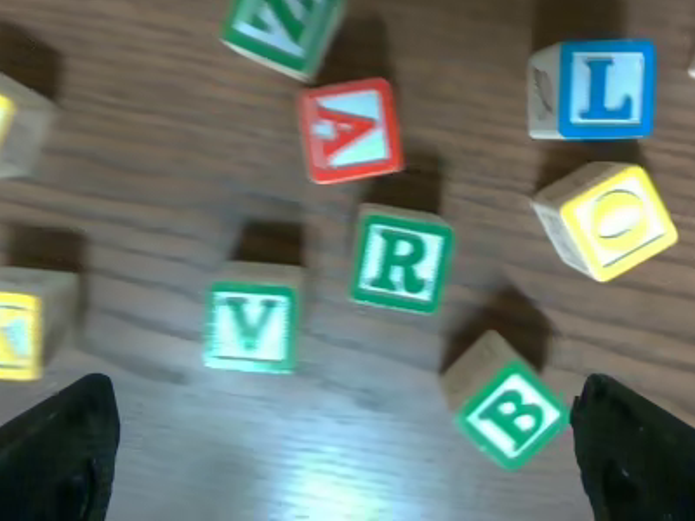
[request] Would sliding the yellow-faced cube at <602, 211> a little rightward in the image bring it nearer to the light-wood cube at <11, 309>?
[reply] No.
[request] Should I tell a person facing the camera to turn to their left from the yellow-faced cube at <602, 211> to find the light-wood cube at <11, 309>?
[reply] No.
